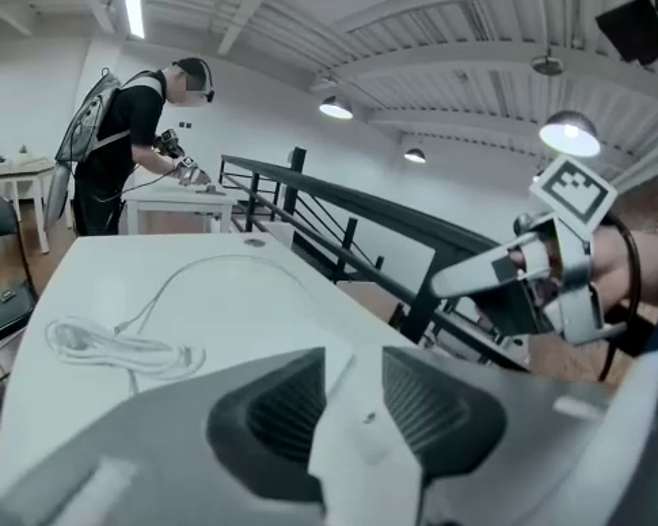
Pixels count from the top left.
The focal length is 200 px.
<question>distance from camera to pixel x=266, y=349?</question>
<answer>29 cm</answer>
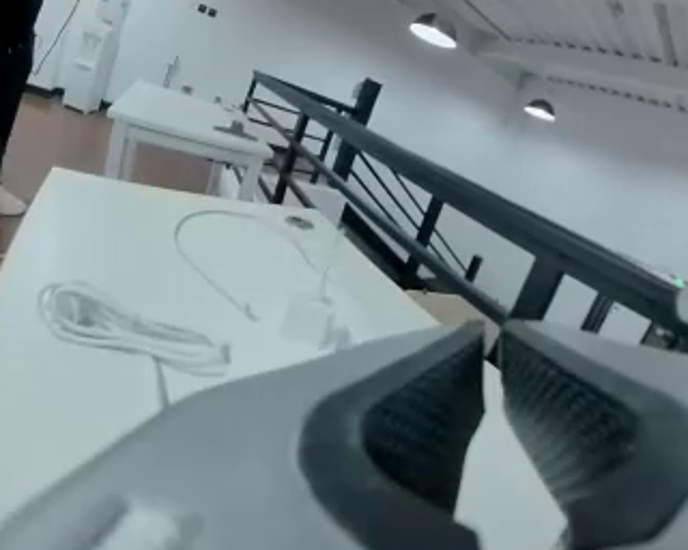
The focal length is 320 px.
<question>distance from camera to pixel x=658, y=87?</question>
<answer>199 cm</answer>
